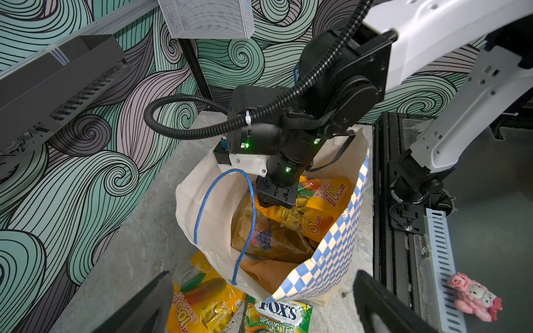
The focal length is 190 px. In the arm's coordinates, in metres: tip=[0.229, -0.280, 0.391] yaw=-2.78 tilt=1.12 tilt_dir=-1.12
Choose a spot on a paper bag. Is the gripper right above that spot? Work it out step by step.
Paper bag: at (311, 281)
Where the gripper would land: (282, 301)
Gap right in the image ≈ 0.033 m
Gap up in the image ≈ 0.019 m
Image right, in the arm's axes = (cos(yaw), sin(yaw)) = (cos(-2.78), sin(-2.78)) = (-0.935, -0.354)
Image up, in the arm's axes = (-sin(yaw), cos(yaw)) = (0.354, -0.935)
Move = gap right * image right + gap up * image up = 0.033 * (-0.935, -0.354) + 0.019 * (0.354, -0.935) = (-0.024, -0.029) m
Target = tip + move = (0.229, -0.280) + (-0.024, -0.029) = (0.205, -0.309) m
Distance to move = sqrt((-0.024)^2 + (-0.029)^2) = 0.038 m
Lined up (within 0.02 m)? 0.038 >= 0.02, so no
